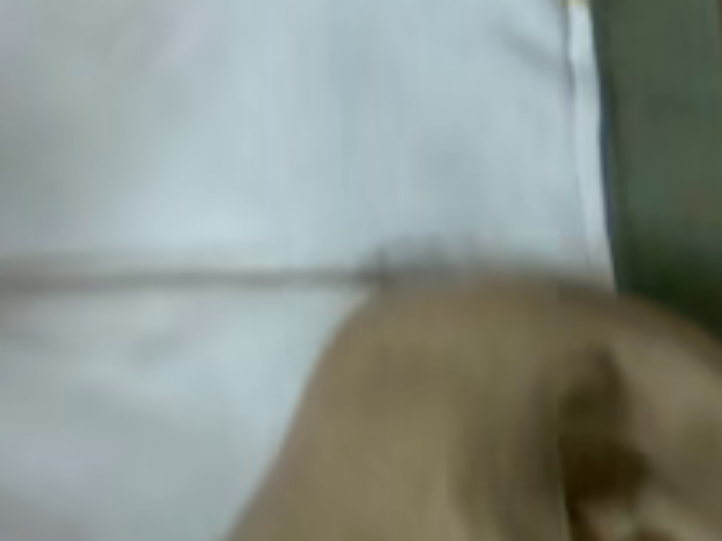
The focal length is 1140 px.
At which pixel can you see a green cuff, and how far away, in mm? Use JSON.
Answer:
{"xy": [674, 15], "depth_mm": 146}

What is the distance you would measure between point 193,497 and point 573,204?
76 mm

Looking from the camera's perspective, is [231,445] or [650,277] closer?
[650,277]

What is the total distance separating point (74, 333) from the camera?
0.603 ft

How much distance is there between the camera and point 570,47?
151 mm

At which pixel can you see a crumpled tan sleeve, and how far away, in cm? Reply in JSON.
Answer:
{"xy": [549, 521], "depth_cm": 15.2}

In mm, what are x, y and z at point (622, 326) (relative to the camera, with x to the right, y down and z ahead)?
(33, 7, 143)

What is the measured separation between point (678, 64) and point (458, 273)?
1.65 inches

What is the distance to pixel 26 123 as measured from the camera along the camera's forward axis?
0.18 meters

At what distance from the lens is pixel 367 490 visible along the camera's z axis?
0.16 metres

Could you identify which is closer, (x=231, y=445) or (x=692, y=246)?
(x=692, y=246)

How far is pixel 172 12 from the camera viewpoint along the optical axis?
16.9 cm

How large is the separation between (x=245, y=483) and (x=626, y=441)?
0.202 feet

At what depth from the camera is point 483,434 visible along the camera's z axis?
0.495ft

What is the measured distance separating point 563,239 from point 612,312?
0.01m

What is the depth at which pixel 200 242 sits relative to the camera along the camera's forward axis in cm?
17.4

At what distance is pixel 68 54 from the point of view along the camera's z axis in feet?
0.58

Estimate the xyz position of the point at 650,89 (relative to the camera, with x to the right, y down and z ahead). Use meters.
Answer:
(0.039, -0.024, 0.149)
